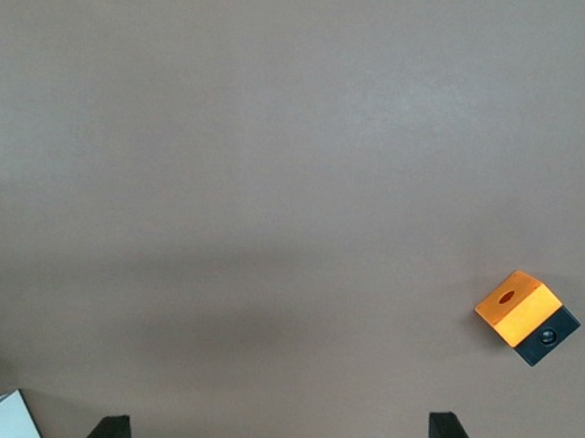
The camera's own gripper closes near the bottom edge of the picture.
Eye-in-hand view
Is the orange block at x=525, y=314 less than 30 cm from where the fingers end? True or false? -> false
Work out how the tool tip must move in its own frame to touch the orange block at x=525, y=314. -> right: 24.2 cm, then down: 6.5 cm, then forward: 37.1 cm
